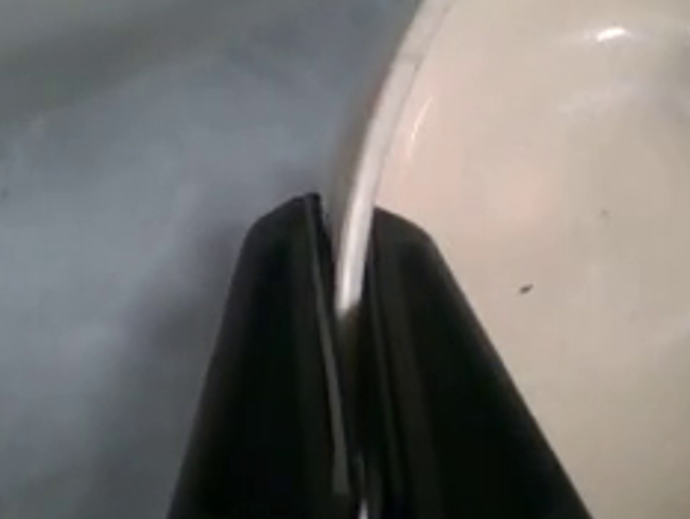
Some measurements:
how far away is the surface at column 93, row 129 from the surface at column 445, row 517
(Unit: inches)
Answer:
24.9 inches.
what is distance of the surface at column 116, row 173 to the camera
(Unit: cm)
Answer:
67.2 centimetres.
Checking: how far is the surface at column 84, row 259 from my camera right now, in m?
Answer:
0.674 metres.
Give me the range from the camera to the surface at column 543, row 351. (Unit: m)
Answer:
0.169 metres.
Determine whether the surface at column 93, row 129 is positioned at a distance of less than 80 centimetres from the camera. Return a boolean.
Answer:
True
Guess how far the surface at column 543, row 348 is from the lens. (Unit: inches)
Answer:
6.7 inches.
